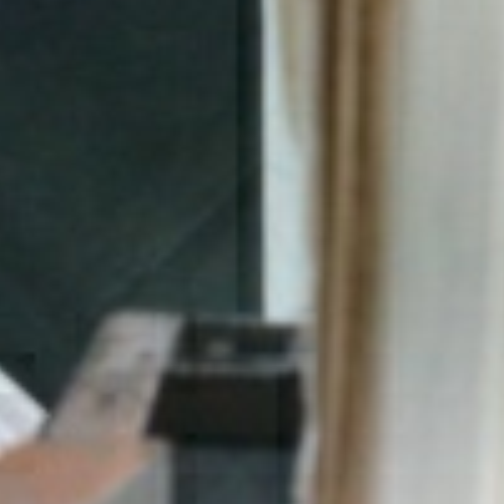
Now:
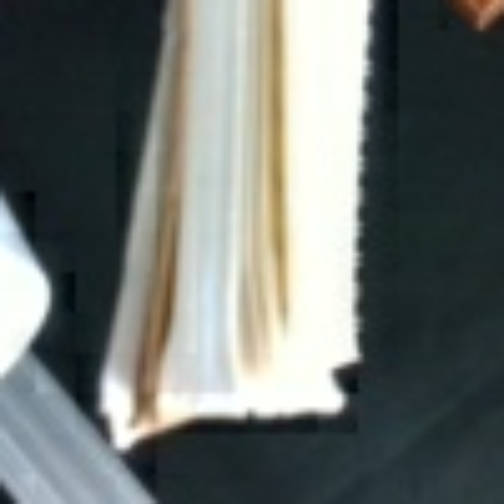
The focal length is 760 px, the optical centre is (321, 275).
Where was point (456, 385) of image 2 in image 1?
[215, 192]
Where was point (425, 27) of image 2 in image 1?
out of view
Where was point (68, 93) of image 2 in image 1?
out of view
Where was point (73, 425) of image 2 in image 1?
out of view
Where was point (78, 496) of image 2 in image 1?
out of view
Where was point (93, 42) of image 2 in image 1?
out of view
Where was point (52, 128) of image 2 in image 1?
out of view
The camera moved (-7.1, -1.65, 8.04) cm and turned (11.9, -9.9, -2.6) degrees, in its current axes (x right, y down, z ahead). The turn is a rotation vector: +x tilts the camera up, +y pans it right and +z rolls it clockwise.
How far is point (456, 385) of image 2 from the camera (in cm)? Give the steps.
Same point in image 1: (215, 192)
Lens distortion: small
Without the rotation = (215, 192) rotated by (-11.9, 9.9, 2.6) degrees = (348, 349)
Disparity in x = 348 − 456 = -108 px
Pixels from centre = 348 − 321 = 27 px
Depth = (focal length × move right − pixels from centre × move ahead) ÷ disparity = (760 × (-7.1) − 27 × 8.04) ÷ (-108) = (-5396 − 217.08) ÷ (-108) = -5613.08 ÷ (-108) = 52.0 cm
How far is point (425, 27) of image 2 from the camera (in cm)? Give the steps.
Same point in image 1: out of view, so can't triangulate
Depth ≈ 49.0 cm
